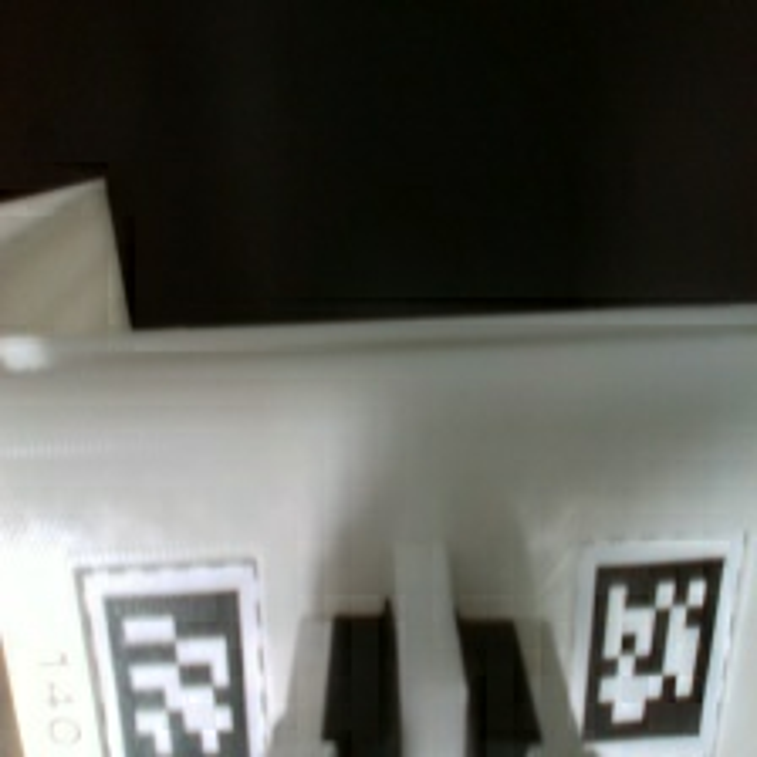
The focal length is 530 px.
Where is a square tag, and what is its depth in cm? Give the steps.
Pixel: (657, 620)
Endpoints: (580, 645), (726, 651)
Span in pixels = √((726 - 580)² + (651 - 645)²) = 146 px
Physical span ≈ 2.3 cm
Depth = focal length × physical span / span in pixels = 530 × 2.3 / 146 = 8.3 cm
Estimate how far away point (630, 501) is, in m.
0.077
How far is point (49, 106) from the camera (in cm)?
12.3
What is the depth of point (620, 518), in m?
0.077
